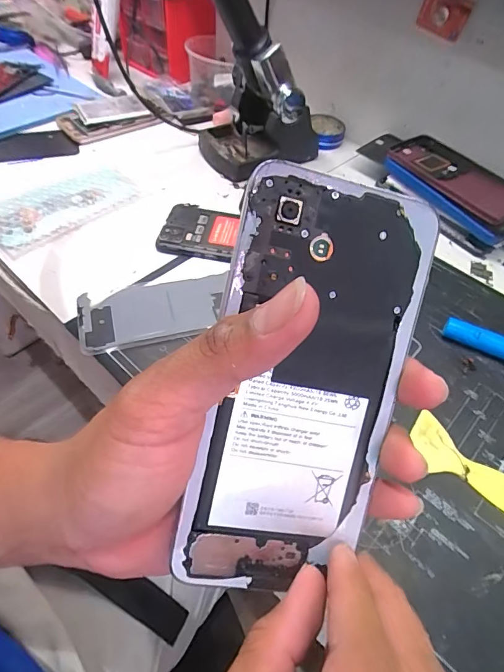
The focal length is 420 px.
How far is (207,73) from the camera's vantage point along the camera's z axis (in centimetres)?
67.6

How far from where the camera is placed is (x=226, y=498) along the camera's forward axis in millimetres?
164

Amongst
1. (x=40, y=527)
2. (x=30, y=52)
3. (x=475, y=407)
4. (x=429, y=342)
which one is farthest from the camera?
(x=30, y=52)

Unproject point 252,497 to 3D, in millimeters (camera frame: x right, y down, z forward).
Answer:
(0, 63, 166)

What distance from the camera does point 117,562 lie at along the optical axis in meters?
0.163

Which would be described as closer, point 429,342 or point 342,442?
point 342,442

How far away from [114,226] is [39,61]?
17.22 inches

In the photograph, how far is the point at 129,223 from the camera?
0.491 m

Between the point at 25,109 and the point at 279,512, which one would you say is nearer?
the point at 279,512

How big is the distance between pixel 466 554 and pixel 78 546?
0.248 metres

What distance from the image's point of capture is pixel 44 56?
0.705 meters

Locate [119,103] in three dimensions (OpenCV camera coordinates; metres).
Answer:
(-0.188, -0.331, 0.603)

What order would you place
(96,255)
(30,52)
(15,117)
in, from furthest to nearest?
(30,52) → (15,117) → (96,255)

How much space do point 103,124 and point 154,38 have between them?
0.944ft

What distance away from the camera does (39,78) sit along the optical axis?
63.1cm

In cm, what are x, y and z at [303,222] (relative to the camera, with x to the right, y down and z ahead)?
(1.9, -4.1, 15.5)

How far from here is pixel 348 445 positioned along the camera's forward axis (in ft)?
0.560

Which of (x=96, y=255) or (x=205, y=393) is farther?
(x=96, y=255)

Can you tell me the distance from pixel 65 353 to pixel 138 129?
335mm

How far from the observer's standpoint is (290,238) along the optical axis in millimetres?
155

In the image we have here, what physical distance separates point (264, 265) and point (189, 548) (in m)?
0.112

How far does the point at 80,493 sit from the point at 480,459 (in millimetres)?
295

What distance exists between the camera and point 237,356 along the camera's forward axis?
0.408 ft
